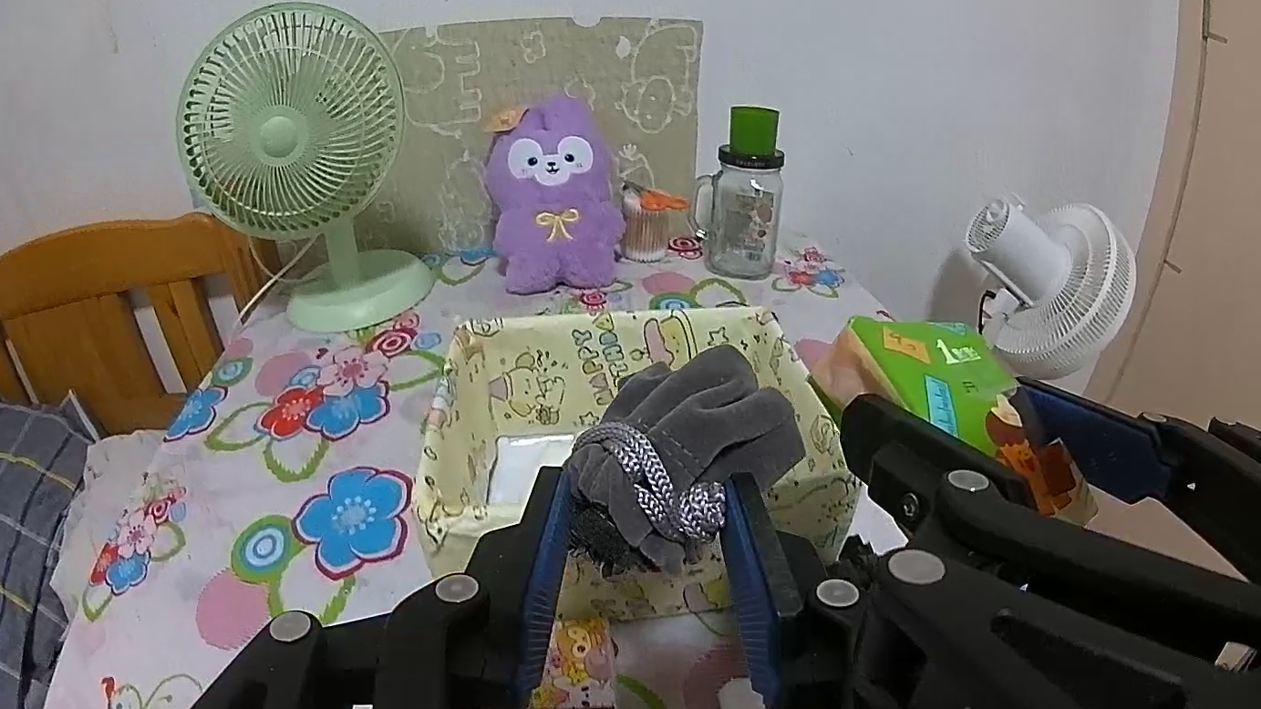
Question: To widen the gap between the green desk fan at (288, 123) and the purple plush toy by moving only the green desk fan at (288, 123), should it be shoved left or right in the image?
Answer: Left.

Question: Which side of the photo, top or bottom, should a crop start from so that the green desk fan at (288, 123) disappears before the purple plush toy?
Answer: Top.

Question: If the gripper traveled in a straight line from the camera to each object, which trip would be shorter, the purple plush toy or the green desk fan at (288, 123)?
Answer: The green desk fan.

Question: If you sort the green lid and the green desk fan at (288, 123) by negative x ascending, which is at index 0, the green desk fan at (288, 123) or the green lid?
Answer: The green lid.

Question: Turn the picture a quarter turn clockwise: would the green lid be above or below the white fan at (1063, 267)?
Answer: Above.

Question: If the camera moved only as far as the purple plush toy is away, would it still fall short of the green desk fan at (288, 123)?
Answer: No.

